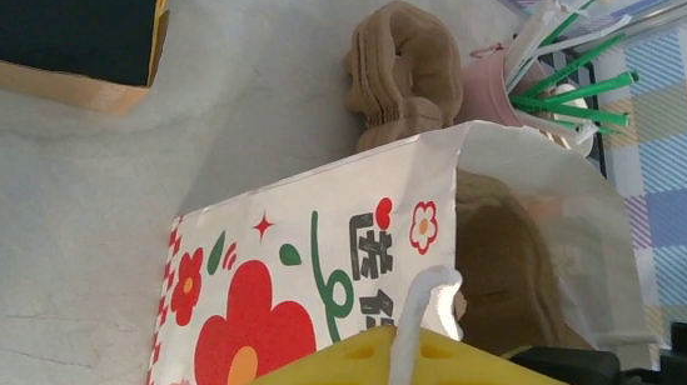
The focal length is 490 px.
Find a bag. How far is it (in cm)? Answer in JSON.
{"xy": [280, 270], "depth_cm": 19.5}
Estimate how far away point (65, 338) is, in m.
0.290
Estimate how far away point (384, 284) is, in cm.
14.7
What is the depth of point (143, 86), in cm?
29.6
